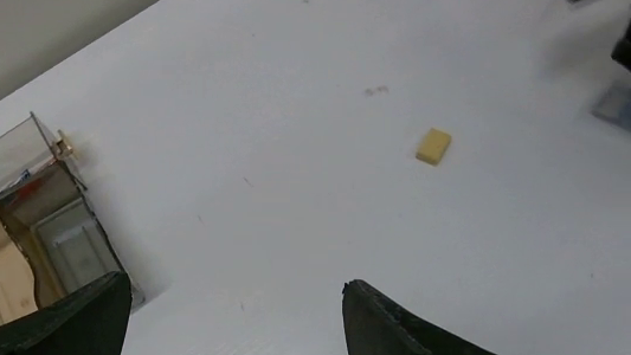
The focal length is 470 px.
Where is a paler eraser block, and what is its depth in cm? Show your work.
Position in the image: (435, 144)
Opposite edges: (425, 161), (442, 131)
Span in the image = sqrt((442 - 425)^2 + (161 - 131)^2) = 34 px
Actual span: about 3.6 cm
Distance = focal length * actual span / span in the image = 470 * 3.6 / 34 = 49.8 cm
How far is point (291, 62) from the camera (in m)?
0.546
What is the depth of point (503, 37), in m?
0.508
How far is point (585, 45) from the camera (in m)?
0.485
